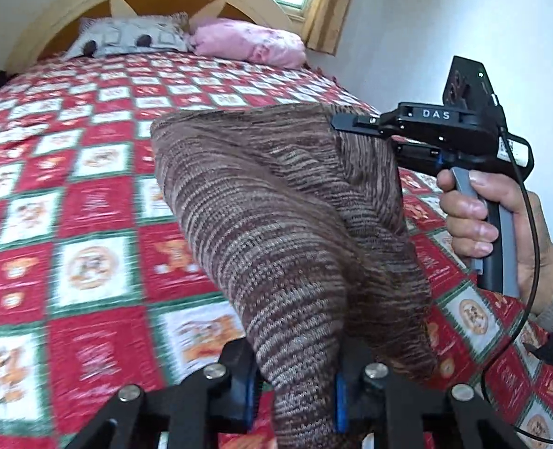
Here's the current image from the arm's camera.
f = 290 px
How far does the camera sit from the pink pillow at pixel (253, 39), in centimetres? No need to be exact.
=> 120 centimetres
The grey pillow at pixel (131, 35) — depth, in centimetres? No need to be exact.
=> 101 centimetres
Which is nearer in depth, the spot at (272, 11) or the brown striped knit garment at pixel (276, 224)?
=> the brown striped knit garment at pixel (276, 224)
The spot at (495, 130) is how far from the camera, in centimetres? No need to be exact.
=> 17 centimetres
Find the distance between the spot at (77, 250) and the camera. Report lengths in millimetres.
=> 237 millimetres
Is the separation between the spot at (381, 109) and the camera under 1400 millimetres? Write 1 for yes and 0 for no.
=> 0
